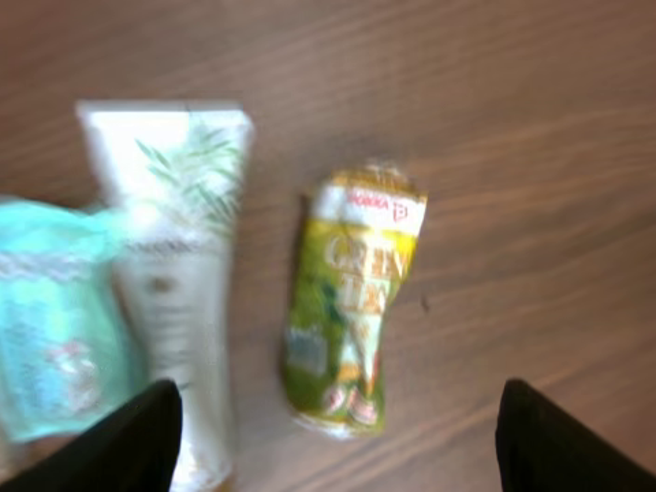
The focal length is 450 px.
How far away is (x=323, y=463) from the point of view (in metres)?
0.274

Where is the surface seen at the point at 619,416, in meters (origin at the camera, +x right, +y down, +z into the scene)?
(0.206, 0.120, 0.308)

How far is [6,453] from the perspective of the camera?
223 mm

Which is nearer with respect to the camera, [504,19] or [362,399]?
[362,399]

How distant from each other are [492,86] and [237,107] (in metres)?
0.151

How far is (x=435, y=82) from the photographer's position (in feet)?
0.843

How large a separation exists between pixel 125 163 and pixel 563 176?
255 millimetres

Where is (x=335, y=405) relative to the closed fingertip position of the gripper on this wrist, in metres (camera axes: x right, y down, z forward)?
(0.004, 0.047, 0.131)

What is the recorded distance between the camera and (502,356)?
0.938 ft

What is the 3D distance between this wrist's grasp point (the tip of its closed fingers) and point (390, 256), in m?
0.129

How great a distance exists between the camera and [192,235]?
21.0 centimetres

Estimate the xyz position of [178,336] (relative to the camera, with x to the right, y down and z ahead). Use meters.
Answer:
(-0.068, 0.041, 0.202)

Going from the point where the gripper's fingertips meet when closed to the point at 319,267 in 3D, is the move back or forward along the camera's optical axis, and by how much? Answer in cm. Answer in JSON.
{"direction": "forward", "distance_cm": 12.8}

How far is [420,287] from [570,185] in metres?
0.118

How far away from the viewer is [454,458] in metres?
0.289

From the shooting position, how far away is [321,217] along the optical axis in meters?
0.222

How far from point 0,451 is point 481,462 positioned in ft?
0.914

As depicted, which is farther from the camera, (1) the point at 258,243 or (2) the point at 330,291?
(1) the point at 258,243

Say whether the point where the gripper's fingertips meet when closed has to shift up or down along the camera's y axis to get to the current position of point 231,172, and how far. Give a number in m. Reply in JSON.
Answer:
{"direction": "up", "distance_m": 0.070}

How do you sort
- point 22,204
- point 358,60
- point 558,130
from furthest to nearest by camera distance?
1. point 558,130
2. point 358,60
3. point 22,204

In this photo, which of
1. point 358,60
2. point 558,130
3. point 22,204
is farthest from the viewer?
point 558,130

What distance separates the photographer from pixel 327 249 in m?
0.220

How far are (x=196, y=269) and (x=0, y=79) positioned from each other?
0.136 m

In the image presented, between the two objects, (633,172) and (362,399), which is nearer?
(362,399)

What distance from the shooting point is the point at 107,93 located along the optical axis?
0.749 feet

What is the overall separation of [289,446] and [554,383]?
18.1 centimetres

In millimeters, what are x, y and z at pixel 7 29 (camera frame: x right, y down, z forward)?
(-157, -106, 217)
